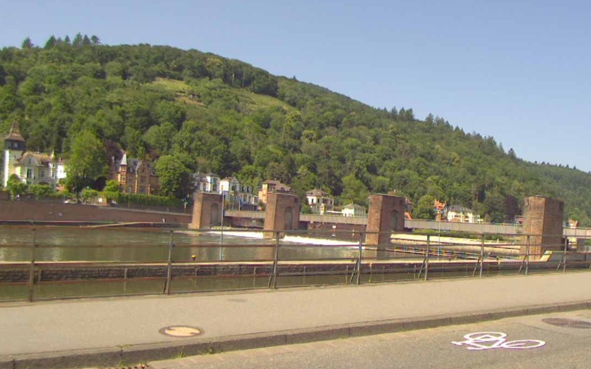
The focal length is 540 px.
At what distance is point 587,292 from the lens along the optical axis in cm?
1093

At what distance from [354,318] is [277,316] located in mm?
1090

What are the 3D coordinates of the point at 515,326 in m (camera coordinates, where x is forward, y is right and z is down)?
(8.04, 3.38, 2.09)

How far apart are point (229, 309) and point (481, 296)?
493 centimetres

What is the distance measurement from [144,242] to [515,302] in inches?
256

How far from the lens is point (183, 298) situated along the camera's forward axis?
825 cm

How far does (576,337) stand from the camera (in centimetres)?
720

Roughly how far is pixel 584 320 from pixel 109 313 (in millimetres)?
7302

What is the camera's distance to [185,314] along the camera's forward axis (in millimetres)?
7195

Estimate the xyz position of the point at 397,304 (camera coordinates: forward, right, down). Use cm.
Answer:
(866, 166, 190)

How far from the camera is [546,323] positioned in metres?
8.22

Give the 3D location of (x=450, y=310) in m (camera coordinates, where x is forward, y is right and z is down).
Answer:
(8.46, 2.50, 1.94)

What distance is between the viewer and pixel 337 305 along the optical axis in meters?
8.32

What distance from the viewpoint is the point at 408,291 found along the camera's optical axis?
9840 millimetres

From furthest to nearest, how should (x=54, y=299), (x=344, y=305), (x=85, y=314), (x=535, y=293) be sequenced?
1. (x=535, y=293)
2. (x=344, y=305)
3. (x=54, y=299)
4. (x=85, y=314)

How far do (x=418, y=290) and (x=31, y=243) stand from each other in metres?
6.64

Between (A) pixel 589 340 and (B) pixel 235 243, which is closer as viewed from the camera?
(A) pixel 589 340

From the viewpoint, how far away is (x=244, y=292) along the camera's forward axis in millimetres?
8933

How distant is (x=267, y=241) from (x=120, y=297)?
2775 mm

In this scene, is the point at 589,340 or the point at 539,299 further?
the point at 539,299

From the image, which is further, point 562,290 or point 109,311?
point 562,290

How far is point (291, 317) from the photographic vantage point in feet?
24.0

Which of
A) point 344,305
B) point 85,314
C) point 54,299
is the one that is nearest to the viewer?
point 85,314
